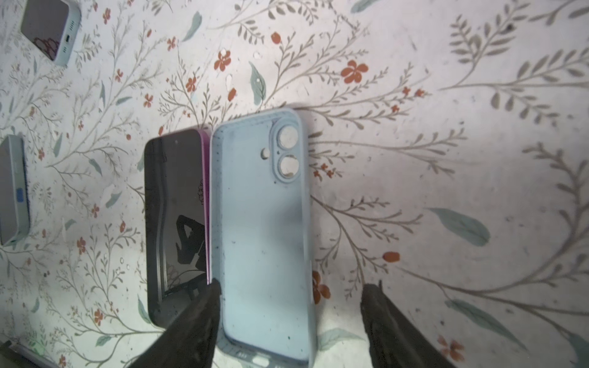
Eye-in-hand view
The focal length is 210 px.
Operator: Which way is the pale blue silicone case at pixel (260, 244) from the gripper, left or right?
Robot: left
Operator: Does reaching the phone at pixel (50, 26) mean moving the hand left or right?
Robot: left
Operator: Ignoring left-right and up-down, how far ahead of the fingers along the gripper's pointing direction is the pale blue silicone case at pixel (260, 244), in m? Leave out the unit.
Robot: 0.046
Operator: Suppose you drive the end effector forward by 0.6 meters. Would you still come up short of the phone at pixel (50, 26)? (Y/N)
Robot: N
